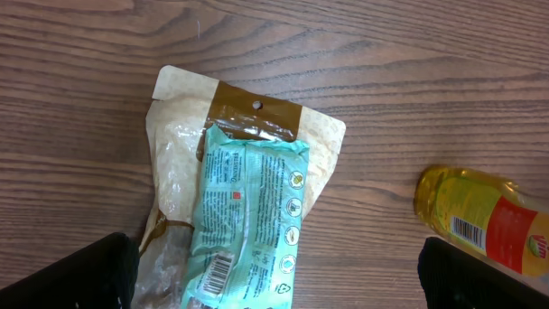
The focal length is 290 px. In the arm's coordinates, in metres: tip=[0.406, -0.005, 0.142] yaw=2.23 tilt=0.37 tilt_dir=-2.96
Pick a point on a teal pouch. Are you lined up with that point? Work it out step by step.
Teal pouch: pixel (254, 170)
Going straight down, the gripper lands at: (245, 177)
Error right in the image ≈ 0.006 m
Error up in the image ≈ 0.005 m
Image right, in the arm's axes = (cos(yaw), sin(yaw)) = (cos(2.23), sin(2.23)) = (-0.612, 0.790)
Image up, in the arm's axes = (-sin(yaw), cos(yaw)) = (-0.790, -0.612)
Move = error right * image right + error up * image up = 0.006 * (-0.612, 0.790) + 0.005 * (-0.790, -0.612) = (-0.008, 0.002) m
Goal = tip + move = (0.406, -0.005) + (-0.008, 0.002) = (0.398, -0.003) m
Distance to move = sqrt((-0.008)^2 + 0.002^2) = 0.008 m
Lined up (within 0.02 m)? 0.008 < 0.02, so yes
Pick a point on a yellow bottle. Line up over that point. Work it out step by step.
Yellow bottle: pixel (470, 204)
Going straight down, the gripper lands at: (245, 177)
Error right in the image ≈ 0.168 m
Error up in the image ≈ -0.024 m
Image right, in the arm's axes = (cos(yaw), sin(yaw)) = (cos(2.23), sin(2.23)) = (-0.612, 0.790)
Image up, in the arm's axes = (-sin(yaw), cos(yaw)) = (-0.790, -0.612)
Move = error right * image right + error up * image up = 0.168 * (-0.612, 0.790) + (-0.024) * (-0.790, -0.612) = (-0.084, 0.147) m
Goal = tip + move = (0.406, -0.005) + (-0.084, 0.147) = (0.322, 0.142) m
Distance to move = sqrt((-0.084)^2 + 0.147^2) = 0.169 m
Lined up before moving (within 0.02 m)? 0.169 >= 0.02, so no
